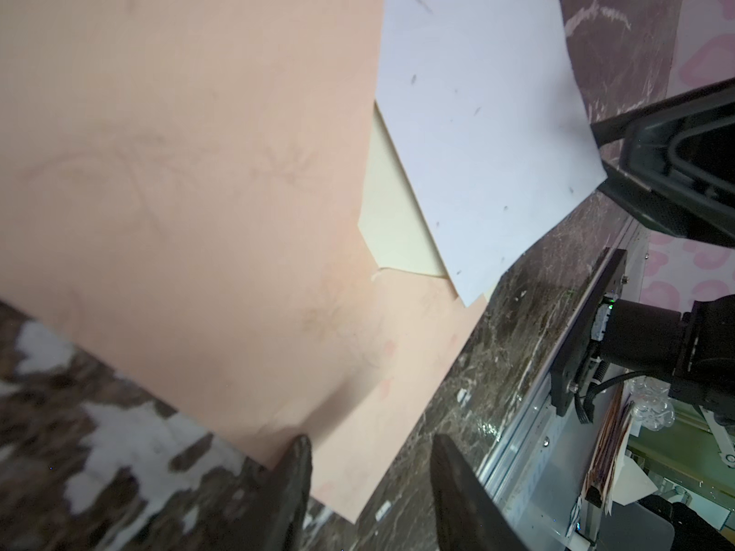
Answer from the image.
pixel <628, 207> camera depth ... 14.5cm
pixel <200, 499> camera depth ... 7.8cm
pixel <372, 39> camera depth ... 7.9cm
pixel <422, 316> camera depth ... 12.3cm
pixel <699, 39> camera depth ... 38.7cm
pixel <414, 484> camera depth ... 15.0cm
